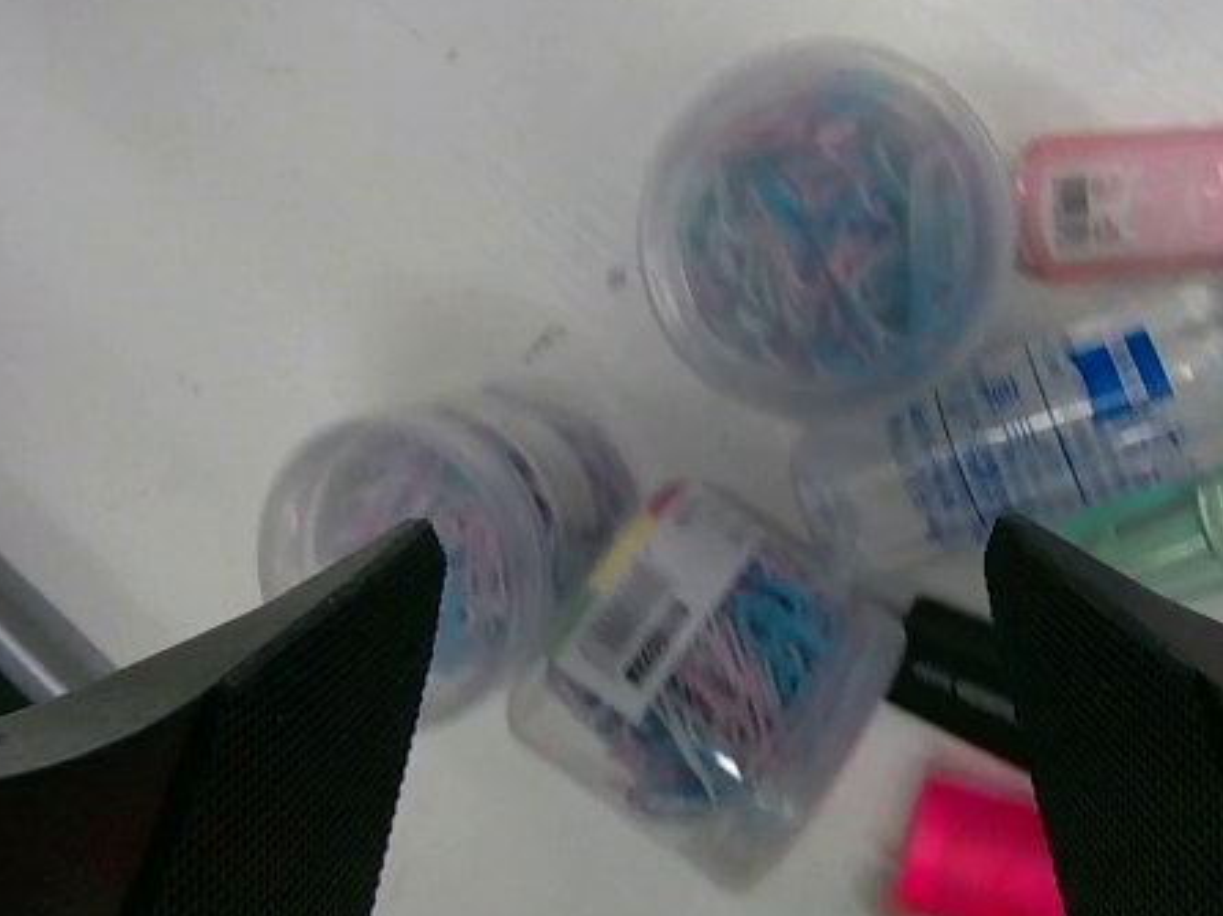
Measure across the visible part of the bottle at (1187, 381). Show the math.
True span ≈ 3.3 cm
Edges: (1157, 291), (1216, 468)
Apparent span = sqrt((1216 - 1157)^2 + (468 - 291)^2) = 187 px
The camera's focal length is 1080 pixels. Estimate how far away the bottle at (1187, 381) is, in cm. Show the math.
Distance from the camera = focal length * true span / apparent span = 1080 * 3.3 / 187 = 19.1 cm
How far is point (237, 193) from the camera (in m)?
0.25
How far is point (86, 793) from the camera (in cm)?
6.9
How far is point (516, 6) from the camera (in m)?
0.23
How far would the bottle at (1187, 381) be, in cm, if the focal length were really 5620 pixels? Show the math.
Distance from the camera = focal length * true span / apparent span = 5620 * 3.3 / 187 = 99.2 cm
